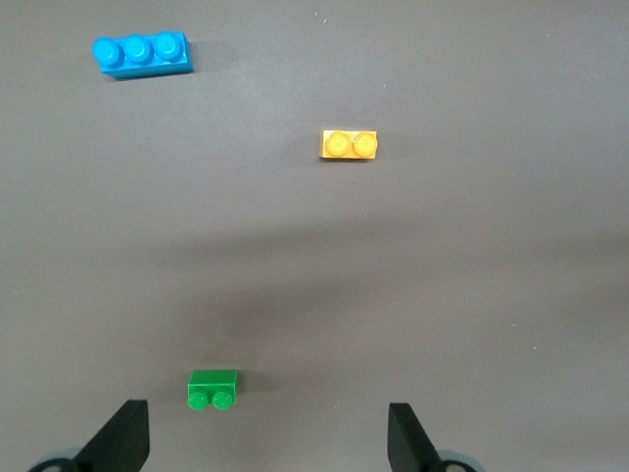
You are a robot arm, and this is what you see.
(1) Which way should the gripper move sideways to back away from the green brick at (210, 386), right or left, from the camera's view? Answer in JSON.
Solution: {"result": "right"}
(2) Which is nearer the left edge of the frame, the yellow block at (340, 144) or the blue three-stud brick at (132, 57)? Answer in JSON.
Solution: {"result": "the blue three-stud brick"}
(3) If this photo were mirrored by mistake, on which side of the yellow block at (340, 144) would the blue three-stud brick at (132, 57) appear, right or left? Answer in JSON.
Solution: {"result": "right"}
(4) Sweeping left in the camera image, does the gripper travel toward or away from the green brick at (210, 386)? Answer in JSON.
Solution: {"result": "toward"}
